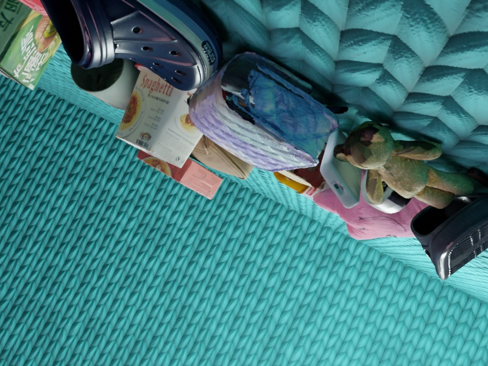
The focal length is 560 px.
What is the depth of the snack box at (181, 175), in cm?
95.0
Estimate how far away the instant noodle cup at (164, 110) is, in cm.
77.3
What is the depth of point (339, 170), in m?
0.618
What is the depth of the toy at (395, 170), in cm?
57.7
